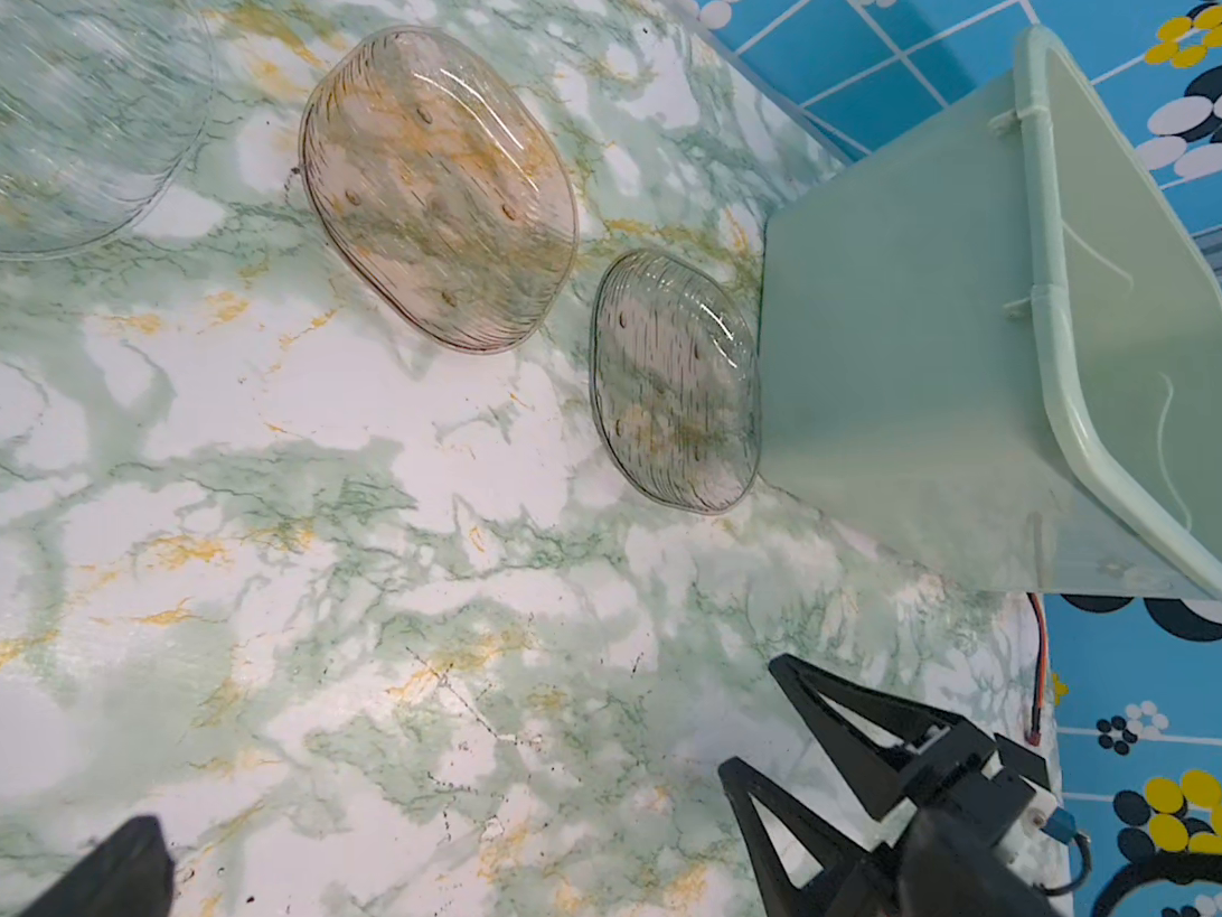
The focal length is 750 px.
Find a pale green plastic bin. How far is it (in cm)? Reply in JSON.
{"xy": [1005, 406], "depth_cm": 36.6}
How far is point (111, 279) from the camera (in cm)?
28.5
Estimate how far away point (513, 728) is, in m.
0.355
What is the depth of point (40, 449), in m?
0.260
